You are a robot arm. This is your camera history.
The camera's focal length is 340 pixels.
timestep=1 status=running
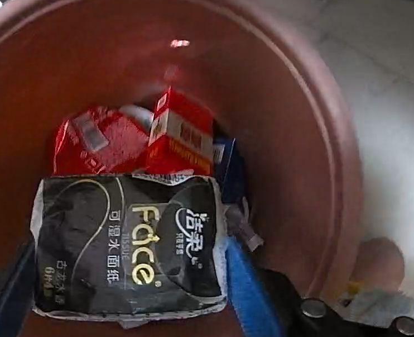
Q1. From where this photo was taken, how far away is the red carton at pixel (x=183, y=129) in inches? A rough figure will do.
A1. Relative to the camera, the red carton at pixel (x=183, y=129) sits at a depth of 12 inches.

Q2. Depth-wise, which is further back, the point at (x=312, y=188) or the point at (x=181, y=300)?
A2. Measured from the camera, the farther of the point at (x=312, y=188) and the point at (x=181, y=300) is the point at (x=312, y=188).

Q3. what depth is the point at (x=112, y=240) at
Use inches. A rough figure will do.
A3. From the viewpoint of this photo, the point at (x=112, y=240) is 4 inches away.

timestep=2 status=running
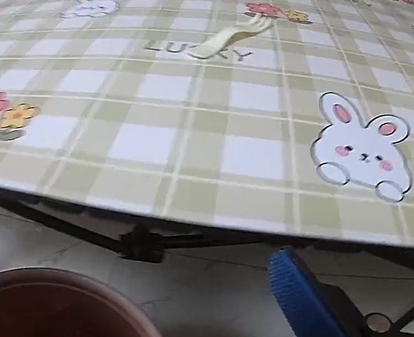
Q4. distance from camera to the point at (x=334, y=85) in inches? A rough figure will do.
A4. The distance between the lens and the point at (x=334, y=85) is 10 inches.

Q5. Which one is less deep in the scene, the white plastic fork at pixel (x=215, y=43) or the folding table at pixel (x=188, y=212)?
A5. Comparing the white plastic fork at pixel (x=215, y=43) with the folding table at pixel (x=188, y=212), the nearer to the camera is the folding table.

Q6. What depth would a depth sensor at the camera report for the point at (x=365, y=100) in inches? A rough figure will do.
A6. In this image, the depth of the point at (x=365, y=100) is roughly 10 inches.

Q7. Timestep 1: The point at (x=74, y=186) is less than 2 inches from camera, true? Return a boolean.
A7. false

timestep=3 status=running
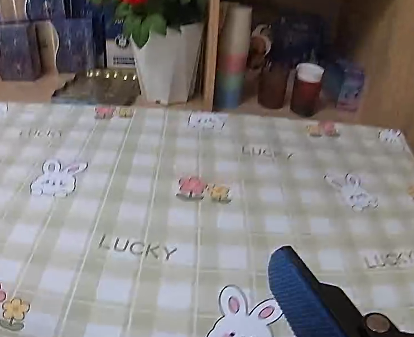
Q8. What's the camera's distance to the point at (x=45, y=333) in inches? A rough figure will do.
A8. Relative to the camera, the point at (x=45, y=333) sits at a depth of 11 inches.

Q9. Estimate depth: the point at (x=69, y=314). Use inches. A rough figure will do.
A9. The range from the camera to the point at (x=69, y=314) is 12 inches.

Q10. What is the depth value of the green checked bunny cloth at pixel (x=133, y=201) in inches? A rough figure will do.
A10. The camera sees the green checked bunny cloth at pixel (x=133, y=201) at a depth of 19 inches.

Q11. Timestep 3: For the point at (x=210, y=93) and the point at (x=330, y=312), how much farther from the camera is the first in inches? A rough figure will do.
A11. The point at (x=210, y=93) is farther from the camera than the point at (x=330, y=312) by 26 inches.

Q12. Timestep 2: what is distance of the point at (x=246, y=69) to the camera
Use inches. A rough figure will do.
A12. The range from the camera to the point at (x=246, y=69) is 11 inches.

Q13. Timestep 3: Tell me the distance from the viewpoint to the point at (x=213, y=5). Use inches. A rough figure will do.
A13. Seen from the camera, the point at (x=213, y=5) lies at a depth of 25 inches.

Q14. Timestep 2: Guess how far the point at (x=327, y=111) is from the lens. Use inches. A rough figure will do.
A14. Measured from the camera, the point at (x=327, y=111) is 9 inches away.

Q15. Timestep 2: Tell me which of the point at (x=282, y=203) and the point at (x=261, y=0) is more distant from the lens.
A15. Checking the point at (x=282, y=203) against the point at (x=261, y=0), the farther from the camera turns out to be the point at (x=261, y=0).

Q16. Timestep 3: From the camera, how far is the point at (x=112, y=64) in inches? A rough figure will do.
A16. From where the picture was taken, the point at (x=112, y=64) is about 38 inches away.

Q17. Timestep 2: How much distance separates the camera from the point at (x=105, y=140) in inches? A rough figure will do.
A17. From where the picture was taken, the point at (x=105, y=140) is about 8 inches away.

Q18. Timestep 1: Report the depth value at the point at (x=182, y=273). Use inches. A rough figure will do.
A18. The range from the camera to the point at (x=182, y=273) is 4 inches.

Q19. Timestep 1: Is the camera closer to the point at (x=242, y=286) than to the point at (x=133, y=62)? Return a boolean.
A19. true

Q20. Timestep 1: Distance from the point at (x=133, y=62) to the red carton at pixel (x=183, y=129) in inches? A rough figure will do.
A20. distance from the red carton at pixel (x=183, y=129) to the point at (x=133, y=62) is roughly 3 inches

